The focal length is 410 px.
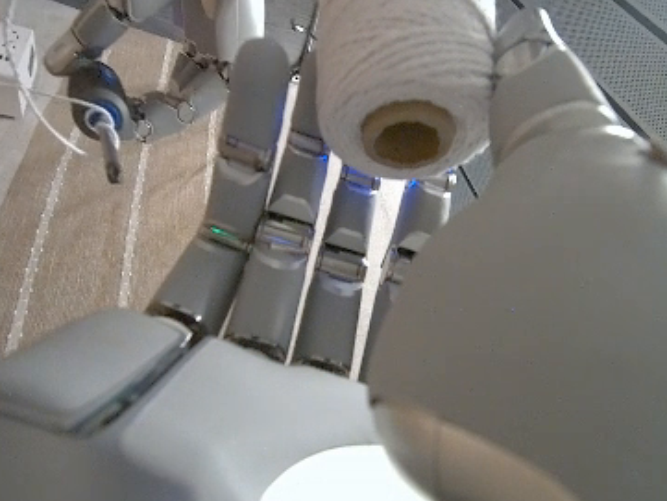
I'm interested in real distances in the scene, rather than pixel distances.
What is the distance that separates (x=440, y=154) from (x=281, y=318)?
5.6 cm

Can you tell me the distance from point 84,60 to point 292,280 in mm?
250

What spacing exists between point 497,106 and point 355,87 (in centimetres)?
3.2

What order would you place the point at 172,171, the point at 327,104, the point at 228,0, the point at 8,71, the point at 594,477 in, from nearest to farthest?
the point at 594,477 < the point at 327,104 < the point at 228,0 < the point at 8,71 < the point at 172,171

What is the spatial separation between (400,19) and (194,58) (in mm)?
246

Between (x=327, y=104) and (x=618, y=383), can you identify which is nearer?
(x=618, y=383)

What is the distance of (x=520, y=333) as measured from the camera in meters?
0.054

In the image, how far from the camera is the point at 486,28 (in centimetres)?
9.8

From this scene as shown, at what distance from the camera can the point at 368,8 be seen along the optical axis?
0.097 m

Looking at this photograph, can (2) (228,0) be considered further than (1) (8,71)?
No

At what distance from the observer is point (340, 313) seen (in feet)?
0.381

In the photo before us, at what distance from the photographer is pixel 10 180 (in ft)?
1.968

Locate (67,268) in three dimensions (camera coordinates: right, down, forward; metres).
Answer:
(-0.356, 0.024, 0.565)

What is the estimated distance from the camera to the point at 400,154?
10.7 centimetres

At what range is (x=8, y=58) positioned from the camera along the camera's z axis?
1.927 ft

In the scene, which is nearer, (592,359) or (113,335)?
(592,359)

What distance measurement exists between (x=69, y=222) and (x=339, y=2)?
629 millimetres

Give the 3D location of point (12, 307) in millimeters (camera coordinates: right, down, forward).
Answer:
(-389, 65, 511)

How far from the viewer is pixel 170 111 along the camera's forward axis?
0.297m

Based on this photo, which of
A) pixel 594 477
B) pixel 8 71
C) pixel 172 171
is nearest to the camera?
pixel 594 477

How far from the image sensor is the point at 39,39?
679 millimetres

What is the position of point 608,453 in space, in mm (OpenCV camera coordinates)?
(32, 22, 45)

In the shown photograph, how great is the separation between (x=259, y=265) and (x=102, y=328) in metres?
0.042
